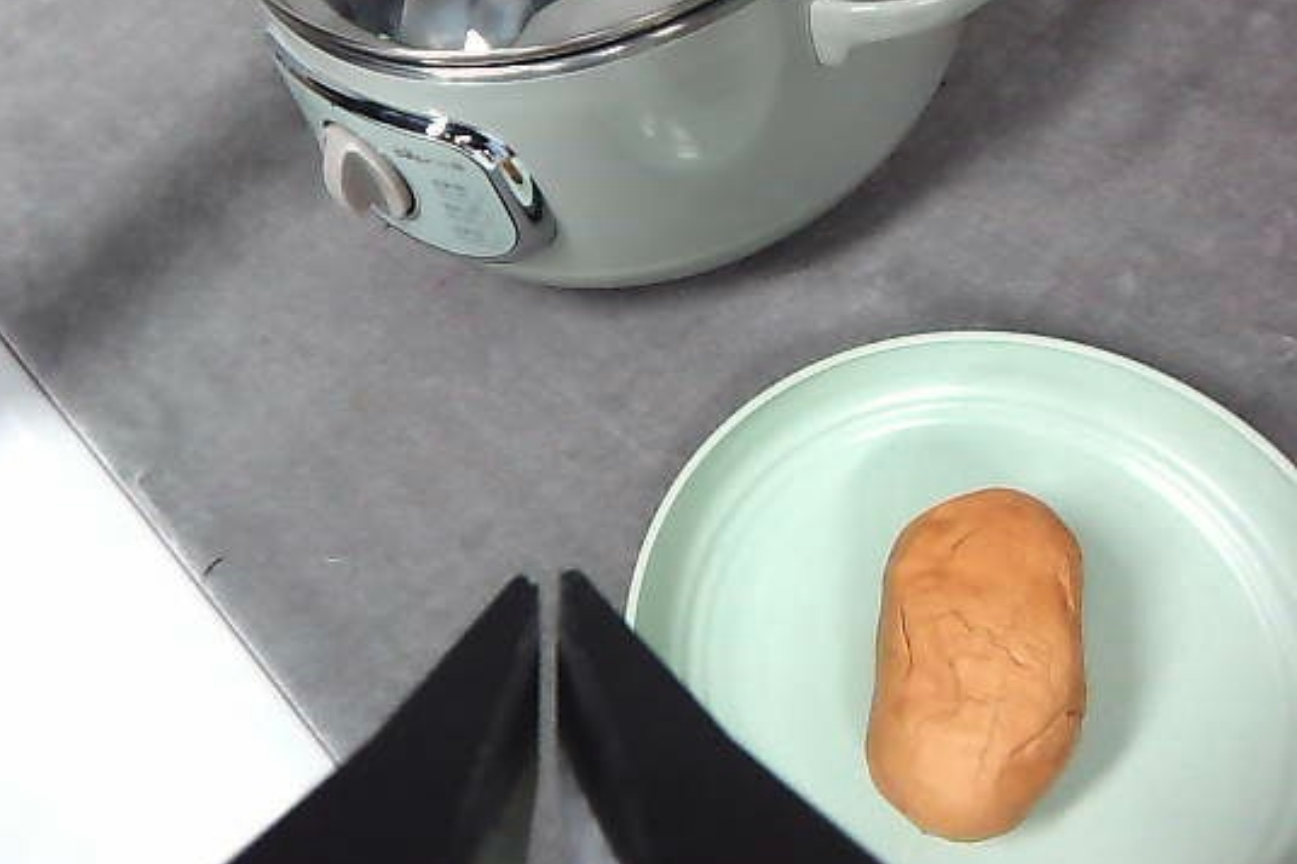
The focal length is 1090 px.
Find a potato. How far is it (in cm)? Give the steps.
Pixel: (981, 661)
Endpoints: (964, 842), (998, 490)
Size in the image = sqrt((998 - 964)^2 + (842 - 490)^2) = 354 px
Actual size ≈ 9.0 cm
Depth = focal length * actual size / size in the image = 1090 * 9.0 / 354 = 27.7 cm
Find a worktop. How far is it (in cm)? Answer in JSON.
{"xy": [114, 136], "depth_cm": 54.9}
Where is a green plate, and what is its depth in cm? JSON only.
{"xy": [790, 548], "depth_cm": 34.9}
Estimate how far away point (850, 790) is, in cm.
31.8
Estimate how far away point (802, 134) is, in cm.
34.4
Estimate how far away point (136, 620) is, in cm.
41.3
